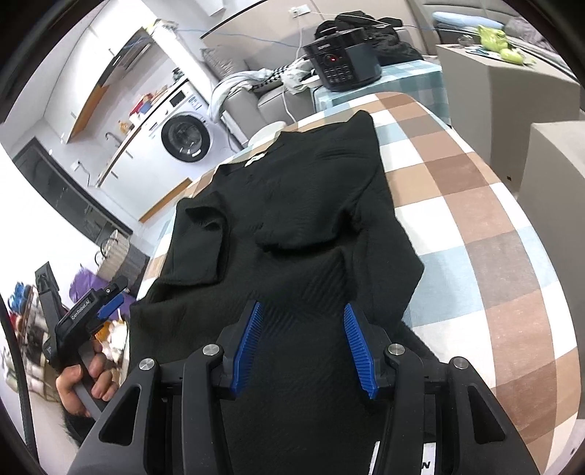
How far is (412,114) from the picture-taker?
0.966 ft

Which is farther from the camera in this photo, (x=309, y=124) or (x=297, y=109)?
(x=297, y=109)

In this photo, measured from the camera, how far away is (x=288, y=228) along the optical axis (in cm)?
25.0

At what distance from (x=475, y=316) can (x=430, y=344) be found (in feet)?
0.154

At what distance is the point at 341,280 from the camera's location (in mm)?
196

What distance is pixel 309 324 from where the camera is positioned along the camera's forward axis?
19.7 cm

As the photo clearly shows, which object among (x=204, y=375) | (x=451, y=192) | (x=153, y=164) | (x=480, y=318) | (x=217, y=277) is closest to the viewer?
(x=204, y=375)

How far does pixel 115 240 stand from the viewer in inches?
50.75

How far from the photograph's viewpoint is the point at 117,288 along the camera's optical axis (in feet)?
0.929

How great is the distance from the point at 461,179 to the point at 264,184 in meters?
0.293

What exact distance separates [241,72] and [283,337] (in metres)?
1.912

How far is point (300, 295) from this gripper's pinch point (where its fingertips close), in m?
0.081

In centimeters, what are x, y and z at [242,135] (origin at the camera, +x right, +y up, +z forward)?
(-51.7, 99.9, 173.0)

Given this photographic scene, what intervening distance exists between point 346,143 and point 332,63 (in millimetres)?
666

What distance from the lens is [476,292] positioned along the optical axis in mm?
146

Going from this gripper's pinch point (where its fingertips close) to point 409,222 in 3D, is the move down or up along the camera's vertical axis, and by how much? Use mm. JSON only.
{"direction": "up", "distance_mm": 63}

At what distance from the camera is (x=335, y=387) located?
0.155 metres

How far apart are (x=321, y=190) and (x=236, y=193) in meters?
0.193

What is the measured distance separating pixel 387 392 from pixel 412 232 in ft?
0.568

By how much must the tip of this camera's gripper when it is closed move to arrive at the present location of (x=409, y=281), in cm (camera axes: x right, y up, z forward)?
(7.5, 1.3, 1.3)

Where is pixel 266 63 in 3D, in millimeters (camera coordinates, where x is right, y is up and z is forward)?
(-317, 1699, 1495)

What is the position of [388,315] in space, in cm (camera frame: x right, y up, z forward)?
(5.8, -4.4, 13.4)

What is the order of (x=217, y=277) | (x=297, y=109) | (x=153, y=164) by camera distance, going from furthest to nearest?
(x=153, y=164), (x=297, y=109), (x=217, y=277)

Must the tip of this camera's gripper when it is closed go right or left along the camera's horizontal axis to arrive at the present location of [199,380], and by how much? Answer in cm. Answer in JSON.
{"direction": "left", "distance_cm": 3.5}

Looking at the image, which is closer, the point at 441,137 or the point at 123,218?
the point at 441,137

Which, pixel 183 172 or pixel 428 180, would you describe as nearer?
pixel 428 180

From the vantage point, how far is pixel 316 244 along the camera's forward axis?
0.229m
